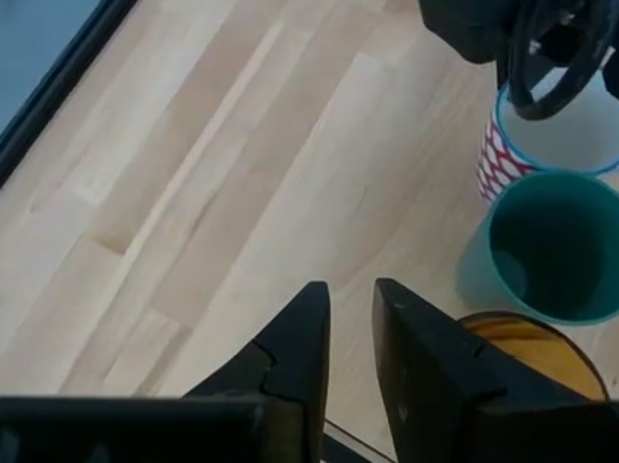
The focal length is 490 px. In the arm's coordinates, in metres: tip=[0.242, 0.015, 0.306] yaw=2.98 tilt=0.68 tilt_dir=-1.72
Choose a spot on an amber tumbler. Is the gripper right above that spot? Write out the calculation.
Amber tumbler: at (517, 343)
Where the gripper would land: (313, 370)
Offset right in the picture ≈ 0.100 m
Offset up in the picture ≈ 0.005 m
Picture right, in the arm's axes = (cos(yaw), sin(yaw)) = (cos(2.98), sin(2.98)) = (-0.987, 0.161)
Picture up, in the arm's axes = (-sin(yaw), cos(yaw)) = (-0.161, -0.987)
Move = offset right × picture right + offset up × picture up = 0.100 × (-0.987, 0.161) + 0.005 × (-0.161, -0.987) = (-0.100, 0.011) m
New position = tip + move = (0.242, 0.015) + (-0.100, 0.011) = (0.142, 0.026) m
Length of the move = √((-0.100)² + 0.011²) = 0.101 m
Lined up (within 0.02 m)? 0.101 ≥ 0.02, so no
